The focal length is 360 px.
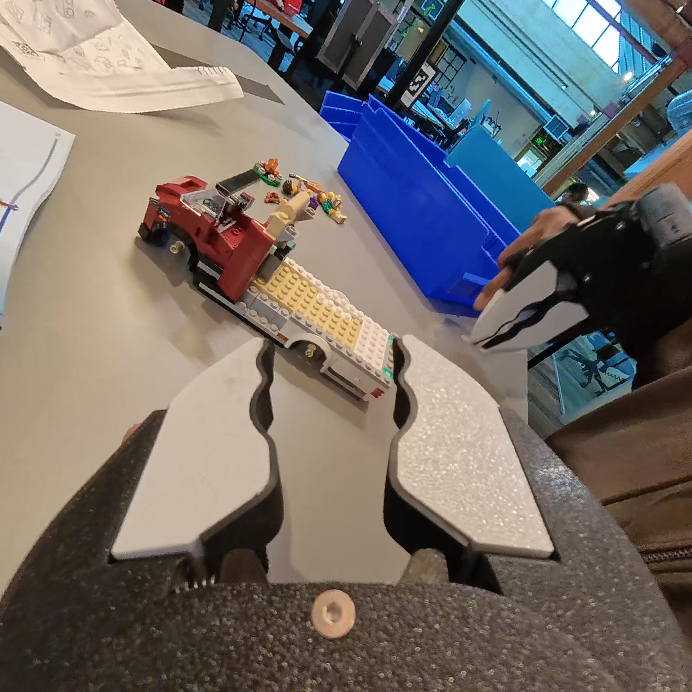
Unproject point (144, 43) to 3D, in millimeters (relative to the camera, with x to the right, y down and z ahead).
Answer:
(-209, -311, 389)

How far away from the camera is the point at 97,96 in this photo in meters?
0.291

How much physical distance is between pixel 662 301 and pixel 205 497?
1.577 ft

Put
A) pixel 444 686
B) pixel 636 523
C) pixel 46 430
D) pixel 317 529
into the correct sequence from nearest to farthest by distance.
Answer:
pixel 444 686 < pixel 46 430 < pixel 317 529 < pixel 636 523

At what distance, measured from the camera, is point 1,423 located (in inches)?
4.87

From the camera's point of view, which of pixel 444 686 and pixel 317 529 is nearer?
pixel 444 686

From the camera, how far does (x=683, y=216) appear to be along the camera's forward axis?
238 mm

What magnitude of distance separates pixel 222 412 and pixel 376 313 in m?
0.273

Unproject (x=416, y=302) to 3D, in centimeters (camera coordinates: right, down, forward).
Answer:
(8.2, -4.9, 43.2)

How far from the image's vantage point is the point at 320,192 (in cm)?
41.8

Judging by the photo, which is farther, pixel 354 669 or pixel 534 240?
pixel 534 240

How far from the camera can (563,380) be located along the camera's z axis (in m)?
3.633

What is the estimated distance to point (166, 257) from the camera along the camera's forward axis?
229mm

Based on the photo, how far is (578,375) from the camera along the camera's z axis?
3.996 meters

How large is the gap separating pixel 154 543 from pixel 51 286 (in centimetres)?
16.5

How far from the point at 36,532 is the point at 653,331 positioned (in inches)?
19.90

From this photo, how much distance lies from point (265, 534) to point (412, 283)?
42.2 cm

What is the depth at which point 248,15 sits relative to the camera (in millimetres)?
4232

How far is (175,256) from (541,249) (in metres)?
0.282

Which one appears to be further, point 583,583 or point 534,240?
point 534,240

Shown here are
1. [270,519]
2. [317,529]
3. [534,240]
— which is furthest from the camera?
[534,240]

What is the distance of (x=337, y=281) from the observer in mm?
344

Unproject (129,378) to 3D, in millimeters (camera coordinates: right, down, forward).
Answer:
(-100, 15, 163)
